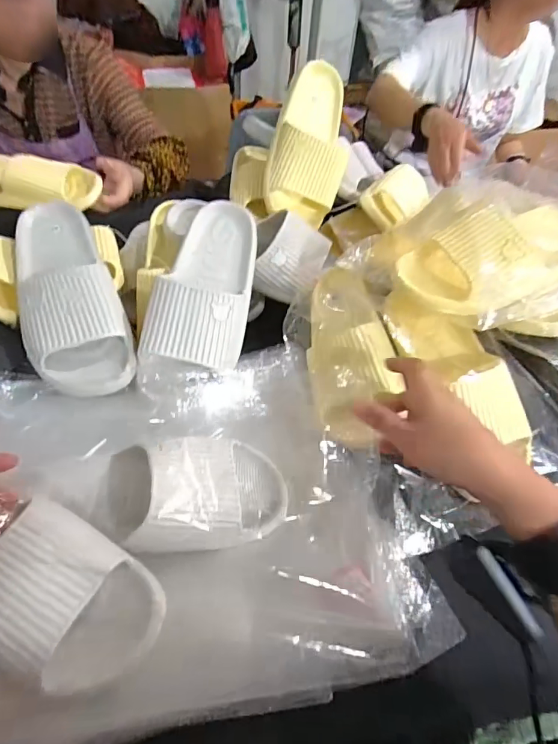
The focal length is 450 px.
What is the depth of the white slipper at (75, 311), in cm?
50.8
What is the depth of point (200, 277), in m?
0.494
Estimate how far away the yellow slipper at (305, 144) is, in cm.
64.1
